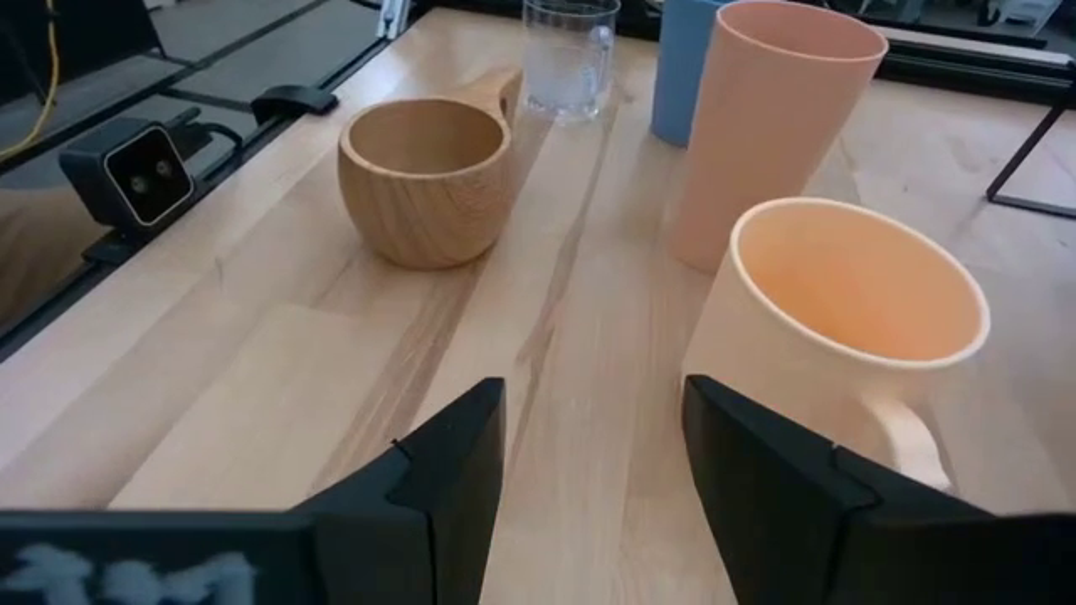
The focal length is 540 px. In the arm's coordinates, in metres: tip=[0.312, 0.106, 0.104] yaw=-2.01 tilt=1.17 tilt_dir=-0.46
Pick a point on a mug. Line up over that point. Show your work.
Mug: at (424, 160)
Spot straight below the gripper: (553, 597)
Gap right in the image ~ -0.077 m
Gap up in the image ~ 0.229 m
Image right, in the arm's axes = (cos(yaw), sin(yaw)) = (cos(-2.01), sin(-2.01)) = (-0.425, -0.905)
Image up, in the arm's axes = (-sin(yaw), cos(yaw)) = (0.905, -0.425)
Move = gap right * image right + gap up * image up = -0.077 * (-0.425, -0.905) + 0.229 * (0.905, -0.425) = (0.240, -0.028) m
Target = tip + move = (0.312, 0.106) + (0.240, -0.028) = (0.552, 0.078) m
Distance to move = sqrt(0.240**2 + (-0.028)**2) = 0.242 m
Lined up to begin with (within 0.02 m)? 0.242 >= 0.02, so no
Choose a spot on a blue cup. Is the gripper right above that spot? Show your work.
Blue cup: at (693, 47)
Spot straight below the gripper: (553, 597)
Gap right in the image ~ 0.095 m
Gap up in the image ~ 0.324 m
Image right, in the arm's axes = (cos(yaw), sin(yaw)) = (cos(-2.01), sin(-2.01)) = (-0.425, -0.905)
Image up, in the arm's axes = (-sin(yaw), cos(yaw)) = (0.905, -0.425)
Move = gap right * image right + gap up * image up = 0.095 * (-0.425, -0.905) + 0.324 * (0.905, -0.425) = (0.253, -0.224) m
Target = tip + move = (0.312, 0.106) + (0.253, -0.224) = (0.565, -0.118) m
Distance to move = sqrt(0.253**2 + (-0.224)**2) = 0.338 m
Lined up (within 0.02 m)? 0.338 >= 0.02, so no
